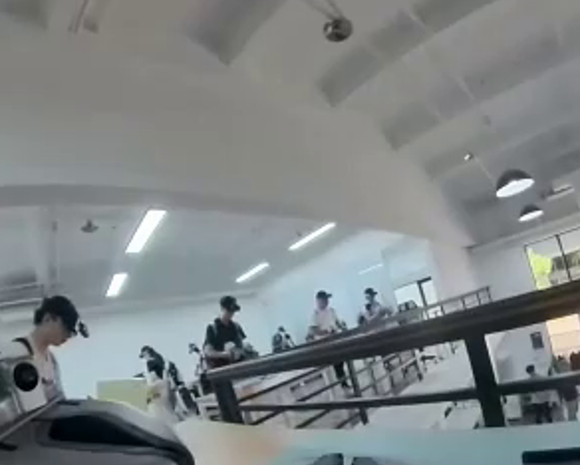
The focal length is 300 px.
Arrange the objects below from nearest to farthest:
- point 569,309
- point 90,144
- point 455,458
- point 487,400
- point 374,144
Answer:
point 455,458
point 569,309
point 487,400
point 90,144
point 374,144

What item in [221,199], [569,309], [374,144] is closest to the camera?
[569,309]

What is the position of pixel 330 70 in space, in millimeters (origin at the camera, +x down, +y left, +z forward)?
(-1806, -394, 3272)

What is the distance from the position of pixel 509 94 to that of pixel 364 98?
6.705 ft

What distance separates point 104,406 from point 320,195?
2.997 metres

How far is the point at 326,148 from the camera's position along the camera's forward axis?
3.402 meters

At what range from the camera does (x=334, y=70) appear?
3297 millimetres

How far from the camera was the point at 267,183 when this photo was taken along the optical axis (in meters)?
2.655

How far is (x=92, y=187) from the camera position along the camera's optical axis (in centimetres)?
172.7

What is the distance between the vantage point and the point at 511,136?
4.148 metres

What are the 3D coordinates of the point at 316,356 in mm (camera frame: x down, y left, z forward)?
(466, -93, 1066)

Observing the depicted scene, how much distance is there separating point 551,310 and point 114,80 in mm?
2669

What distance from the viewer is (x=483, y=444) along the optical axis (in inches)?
16.34

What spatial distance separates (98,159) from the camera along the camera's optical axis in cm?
178.5

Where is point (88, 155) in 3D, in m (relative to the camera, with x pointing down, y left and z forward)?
(-0.503, 1.218, 1.753)

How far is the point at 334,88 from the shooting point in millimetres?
3517

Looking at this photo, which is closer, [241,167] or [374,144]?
[241,167]

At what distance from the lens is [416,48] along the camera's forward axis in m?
2.957

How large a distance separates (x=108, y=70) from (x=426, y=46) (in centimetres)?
298.1

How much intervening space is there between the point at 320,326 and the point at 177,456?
414.8cm

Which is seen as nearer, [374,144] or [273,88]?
[273,88]

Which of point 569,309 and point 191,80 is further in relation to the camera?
point 191,80

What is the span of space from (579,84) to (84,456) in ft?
18.144
